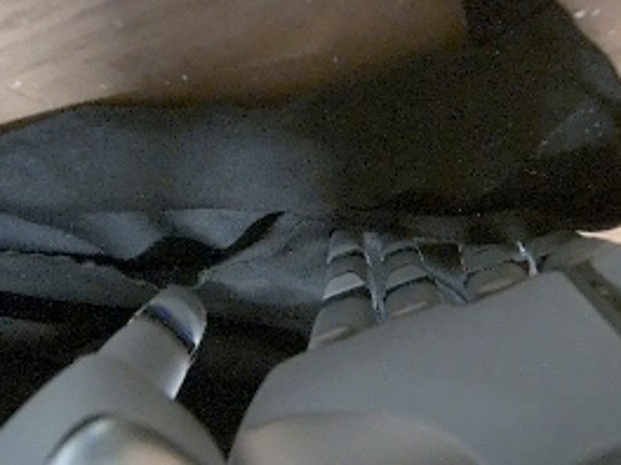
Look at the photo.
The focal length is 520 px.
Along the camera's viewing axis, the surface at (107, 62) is 4.2 inches out.
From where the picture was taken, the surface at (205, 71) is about 4.2 inches away.
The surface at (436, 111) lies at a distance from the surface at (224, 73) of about 1.7 inches.
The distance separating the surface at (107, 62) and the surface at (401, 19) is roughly 2.4 inches.
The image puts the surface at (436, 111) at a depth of 3.8 inches.
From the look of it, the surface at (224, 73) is 4.2 inches from the camera.
